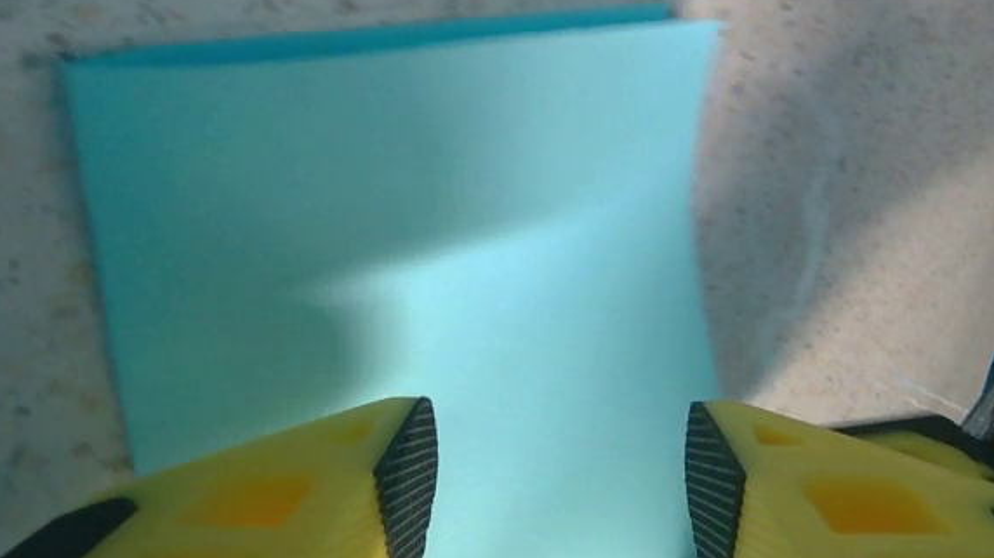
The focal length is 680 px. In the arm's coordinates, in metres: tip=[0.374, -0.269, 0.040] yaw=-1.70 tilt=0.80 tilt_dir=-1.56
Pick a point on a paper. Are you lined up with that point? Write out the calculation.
Paper: at (456, 223)
Spot straight below the gripper: (444, 351)
Error right in the image ≈ 0.003 m
Error up in the image ≈ 0.022 m
Image right, in the arm's axes = (cos(yaw), sin(yaw)) = (cos(-1.70), sin(-1.70)) = (-0.129, -0.992)
Image up, in the arm's axes = (-sin(yaw), cos(yaw)) = (0.992, -0.129)
Move = error right · image right + error up · image up = 0.003 · (-0.129, -0.992) + 0.022 · (0.992, -0.129) = (0.021, -0.006) m
Target = tip + move = (0.374, -0.269) + (0.021, -0.006) = (0.395, -0.275) m
Distance to move = √(0.021² + (-0.006)²) = 0.022 m
Lined up (within 0.02 m)? 0.022 ≥ 0.02, so no
